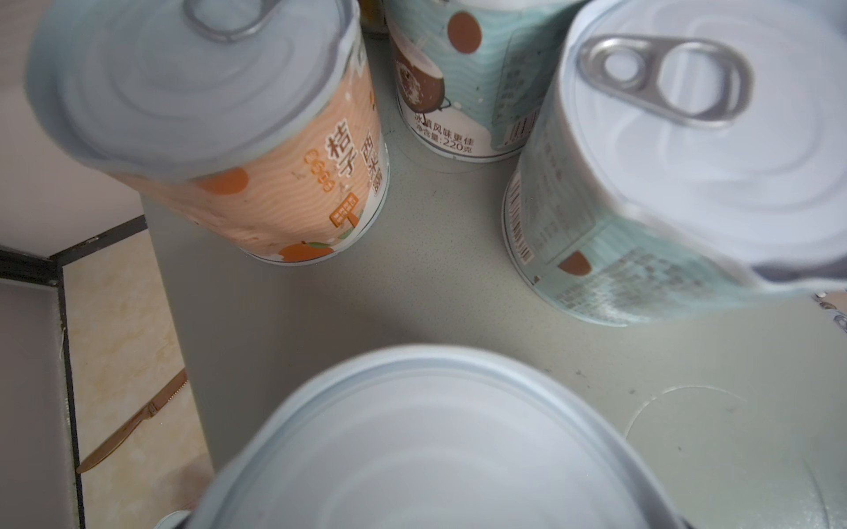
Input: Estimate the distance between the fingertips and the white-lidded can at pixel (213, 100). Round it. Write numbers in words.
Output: ten centimetres
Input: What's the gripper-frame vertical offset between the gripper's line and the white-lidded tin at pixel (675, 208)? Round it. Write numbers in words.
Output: seven centimetres up
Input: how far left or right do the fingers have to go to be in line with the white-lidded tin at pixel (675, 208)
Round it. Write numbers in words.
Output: five centimetres right
